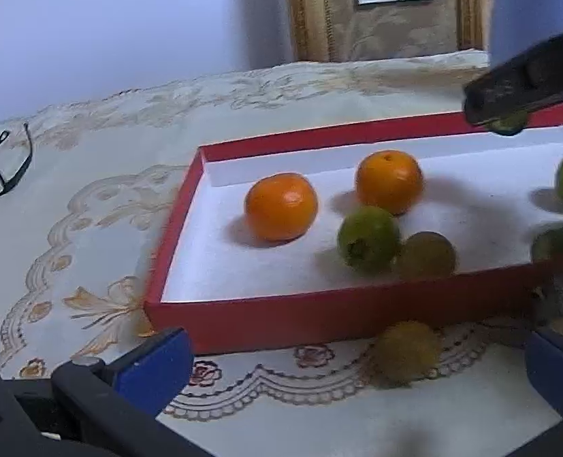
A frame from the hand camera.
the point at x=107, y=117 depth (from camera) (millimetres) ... 608
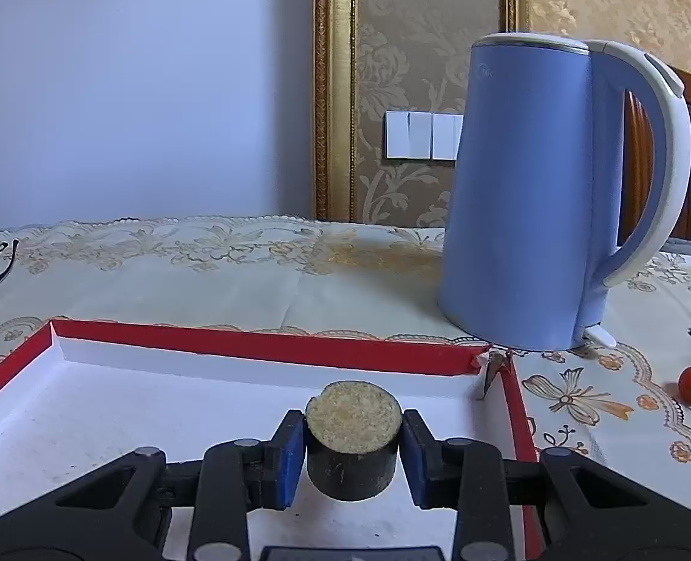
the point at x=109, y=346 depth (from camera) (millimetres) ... 286
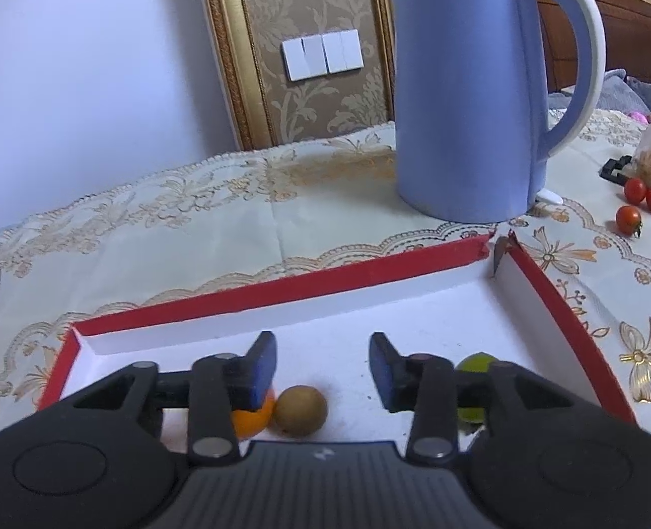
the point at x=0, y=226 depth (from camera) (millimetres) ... 681
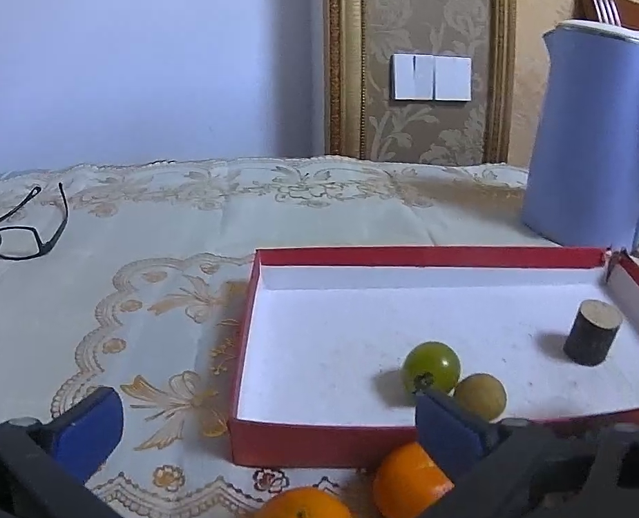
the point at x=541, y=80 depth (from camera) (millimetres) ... 1053
